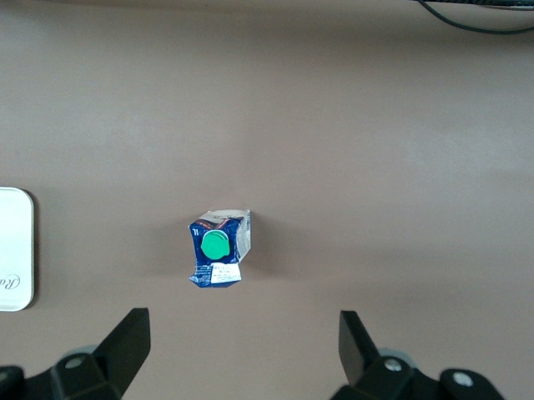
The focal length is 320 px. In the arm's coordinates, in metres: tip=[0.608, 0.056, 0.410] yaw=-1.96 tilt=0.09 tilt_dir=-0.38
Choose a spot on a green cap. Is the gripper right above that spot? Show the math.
Green cap: at (215, 245)
Where the gripper would land: (261, 228)
Error right in the image ~ -0.049 m
Error up in the image ~ 0.003 m
Image right, in the arm's axes = (cos(yaw), sin(yaw)) = (cos(-1.96), sin(-1.96)) = (-0.379, -0.925)
Image up, in the arm's axes = (-sin(yaw), cos(yaw)) = (0.925, -0.379)
Move = error right * image right + error up * image up = -0.049 * (-0.379, -0.925) + 0.003 * (0.925, -0.379) = (0.021, 0.044) m
Target = tip + move = (0.608, 0.056) + (0.021, 0.044) = (0.629, 0.100) m
Length of the move = sqrt(0.021**2 + 0.044**2) = 0.049 m
Lined up (within 0.02 m)? 0.049 >= 0.02, so no
